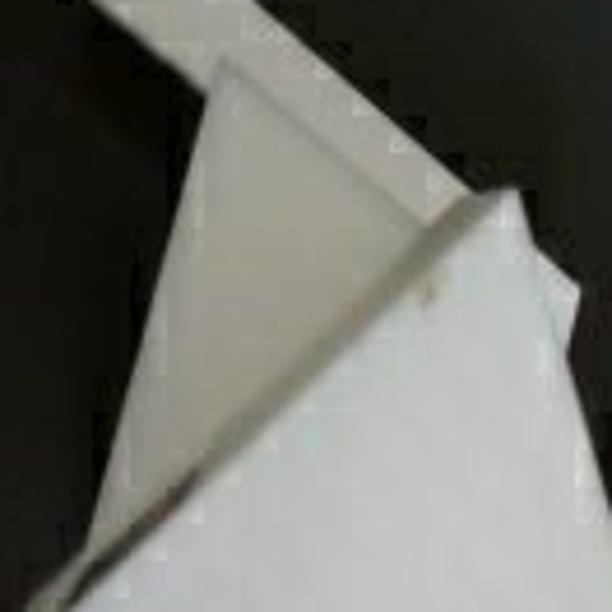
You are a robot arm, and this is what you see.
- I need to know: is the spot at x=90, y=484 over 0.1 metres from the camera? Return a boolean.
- True
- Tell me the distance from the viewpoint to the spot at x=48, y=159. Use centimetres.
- About 25.4 centimetres.
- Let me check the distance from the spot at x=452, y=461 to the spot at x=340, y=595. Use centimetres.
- About 1.7 centimetres.
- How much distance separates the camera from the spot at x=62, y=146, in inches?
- About 10.0 inches.
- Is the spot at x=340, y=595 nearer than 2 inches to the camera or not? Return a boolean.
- False
